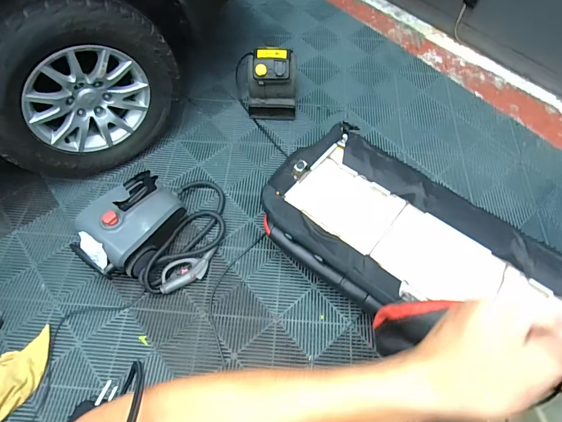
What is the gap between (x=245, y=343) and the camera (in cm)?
127.9

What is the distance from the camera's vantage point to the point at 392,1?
212.8 centimetres

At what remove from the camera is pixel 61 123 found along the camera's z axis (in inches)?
53.52

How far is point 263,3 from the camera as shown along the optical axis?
2183 mm

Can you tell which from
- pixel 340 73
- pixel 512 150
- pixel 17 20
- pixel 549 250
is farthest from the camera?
pixel 340 73

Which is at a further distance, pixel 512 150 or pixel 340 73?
pixel 340 73

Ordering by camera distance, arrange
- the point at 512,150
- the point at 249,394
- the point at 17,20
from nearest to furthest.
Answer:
the point at 249,394 → the point at 17,20 → the point at 512,150

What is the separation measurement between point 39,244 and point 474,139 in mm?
1896

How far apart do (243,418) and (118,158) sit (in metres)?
1.55

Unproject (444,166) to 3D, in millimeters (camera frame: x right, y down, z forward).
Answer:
(733, -201, 1627)

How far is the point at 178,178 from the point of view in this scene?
5.279 ft

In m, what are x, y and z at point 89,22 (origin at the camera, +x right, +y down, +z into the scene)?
(-0.615, -0.605, 1.168)

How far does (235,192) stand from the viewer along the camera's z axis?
158.3 centimetres

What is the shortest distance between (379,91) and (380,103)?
80mm

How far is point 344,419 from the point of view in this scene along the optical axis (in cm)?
24.6

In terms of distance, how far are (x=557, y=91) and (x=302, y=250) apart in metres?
1.53

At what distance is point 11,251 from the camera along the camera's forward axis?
1411mm

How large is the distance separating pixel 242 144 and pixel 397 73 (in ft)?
2.94

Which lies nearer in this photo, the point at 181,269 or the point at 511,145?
the point at 181,269

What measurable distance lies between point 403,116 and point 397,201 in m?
0.64

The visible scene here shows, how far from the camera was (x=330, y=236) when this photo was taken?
121.0 cm

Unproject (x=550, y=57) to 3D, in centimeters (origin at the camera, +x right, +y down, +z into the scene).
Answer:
(127.6, -72.7, 172.4)
